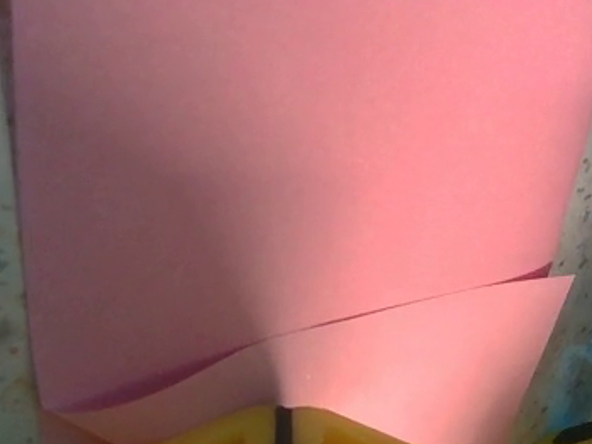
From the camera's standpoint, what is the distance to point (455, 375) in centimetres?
12.1

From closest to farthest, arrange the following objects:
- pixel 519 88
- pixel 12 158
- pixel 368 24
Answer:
pixel 12 158 → pixel 368 24 → pixel 519 88

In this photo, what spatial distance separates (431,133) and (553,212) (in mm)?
44

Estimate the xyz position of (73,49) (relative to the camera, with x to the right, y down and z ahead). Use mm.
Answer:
(-21, -16, 60)

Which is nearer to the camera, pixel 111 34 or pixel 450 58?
pixel 111 34

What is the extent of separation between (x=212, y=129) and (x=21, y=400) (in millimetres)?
35

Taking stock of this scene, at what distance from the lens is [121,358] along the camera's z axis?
0.244 feet

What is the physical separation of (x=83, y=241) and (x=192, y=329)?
0.062 feet

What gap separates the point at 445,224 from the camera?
10.5 centimetres

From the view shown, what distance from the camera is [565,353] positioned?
5.97 inches

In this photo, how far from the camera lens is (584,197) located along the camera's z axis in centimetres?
13.4

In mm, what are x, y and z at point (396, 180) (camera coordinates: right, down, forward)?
(14, -6, 94)

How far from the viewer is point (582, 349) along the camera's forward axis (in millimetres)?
157

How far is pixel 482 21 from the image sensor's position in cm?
9.5

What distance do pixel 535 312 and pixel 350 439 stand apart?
0.069m

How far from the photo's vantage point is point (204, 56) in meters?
0.069

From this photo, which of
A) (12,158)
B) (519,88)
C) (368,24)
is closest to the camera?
(12,158)

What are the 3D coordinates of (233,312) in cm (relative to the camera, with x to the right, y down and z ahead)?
(-0.8, 1.1, 8.3)

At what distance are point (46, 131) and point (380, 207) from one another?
0.160 ft

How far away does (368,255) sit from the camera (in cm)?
9.5

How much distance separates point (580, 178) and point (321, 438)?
0.267ft

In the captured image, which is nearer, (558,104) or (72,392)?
(72,392)
